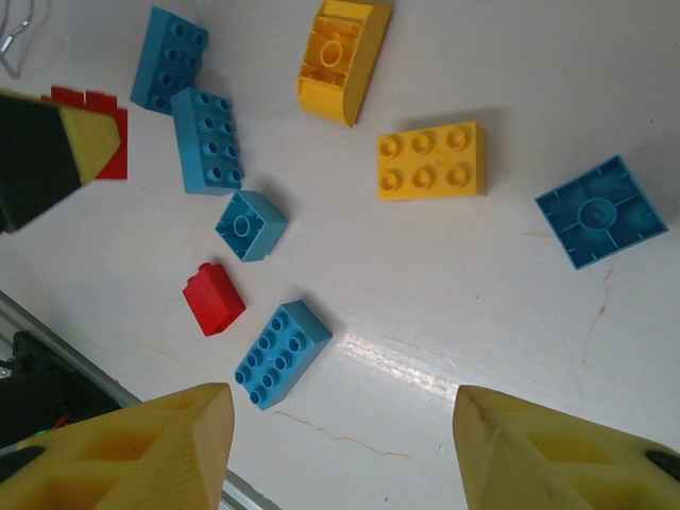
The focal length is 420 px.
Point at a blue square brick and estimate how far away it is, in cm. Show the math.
Position in the image: (600, 213)
Edges: (581, 176), (620, 249)
Apparent size = sqrt((620 - 581)**2 + (249 - 176)**2) = 83 px
Physical size ~ 3.1 cm
Depth = focal length * physical size / apparent size = 420 * 3.1 / 83 = 15.7 cm
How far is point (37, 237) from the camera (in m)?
0.444
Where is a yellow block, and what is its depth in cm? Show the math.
Position in the image: (347, 29)
Edges: (307, 45), (373, 66)
Apparent size = sqrt((373 - 307)**2 + (66 - 45)**2) = 69 px
Physical size ~ 3.6 cm
Depth = focal length * physical size / apparent size = 420 * 3.6 / 69 = 21.9 cm
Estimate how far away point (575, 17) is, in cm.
17.3
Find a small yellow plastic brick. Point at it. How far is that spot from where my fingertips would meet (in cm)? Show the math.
Where the fingertips would meet: pixel (344, 404), depth ~ 9.4 cm
Small yellow plastic brick: pixel (436, 162), depth ~ 18.8 cm
Ahead = object depth - fingertip depth = 18.8 - 9.4 = 9.4 cm
Right of the fingertips ~ 4.3 cm
Down from the fingertips ~ -7.5 cm
Straight-line distance = sqrt(ahead**2 + right**2 + down**2) = sqrt(9.4**2 + 4.3**2 + (-7.5)**2) = 12.8 cm
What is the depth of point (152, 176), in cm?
33.1
